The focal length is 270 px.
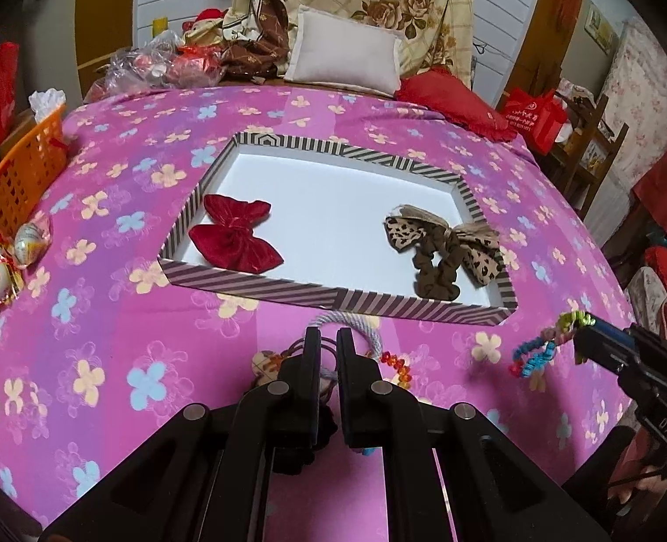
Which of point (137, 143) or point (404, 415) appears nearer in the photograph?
point (404, 415)

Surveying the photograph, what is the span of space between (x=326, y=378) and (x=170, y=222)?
0.224m

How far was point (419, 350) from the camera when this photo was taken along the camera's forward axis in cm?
21.9

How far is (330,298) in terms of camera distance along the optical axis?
0.682ft

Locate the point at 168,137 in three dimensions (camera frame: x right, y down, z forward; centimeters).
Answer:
(-27.9, -23.0, 35.8)

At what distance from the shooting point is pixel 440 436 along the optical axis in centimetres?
6.5

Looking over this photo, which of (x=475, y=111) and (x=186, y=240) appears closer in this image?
(x=186, y=240)

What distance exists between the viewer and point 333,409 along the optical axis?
0.178 metres

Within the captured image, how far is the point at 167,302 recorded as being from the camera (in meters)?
0.200

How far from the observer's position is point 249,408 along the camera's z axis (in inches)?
2.69

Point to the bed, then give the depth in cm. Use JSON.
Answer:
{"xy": [110, 328], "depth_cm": 17.2}

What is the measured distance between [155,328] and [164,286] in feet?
0.138

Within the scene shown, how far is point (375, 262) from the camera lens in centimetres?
26.8

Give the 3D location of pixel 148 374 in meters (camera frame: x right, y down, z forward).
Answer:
(-0.141, 0.080, 0.161)

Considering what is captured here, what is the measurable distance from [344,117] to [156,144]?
33.9 centimetres

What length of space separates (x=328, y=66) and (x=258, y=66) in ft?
0.756

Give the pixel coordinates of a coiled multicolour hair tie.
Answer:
(545, 345)

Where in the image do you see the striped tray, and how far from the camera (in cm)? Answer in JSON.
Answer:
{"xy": [259, 285], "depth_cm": 19.8}

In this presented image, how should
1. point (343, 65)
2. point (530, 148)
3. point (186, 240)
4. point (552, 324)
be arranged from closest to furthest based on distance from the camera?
1. point (186, 240)
2. point (552, 324)
3. point (343, 65)
4. point (530, 148)

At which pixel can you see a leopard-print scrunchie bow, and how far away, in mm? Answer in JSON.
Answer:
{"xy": [446, 249], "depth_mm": 276}

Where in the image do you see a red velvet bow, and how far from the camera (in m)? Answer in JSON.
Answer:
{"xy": [235, 240], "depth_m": 0.219}

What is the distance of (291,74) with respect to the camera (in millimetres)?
711
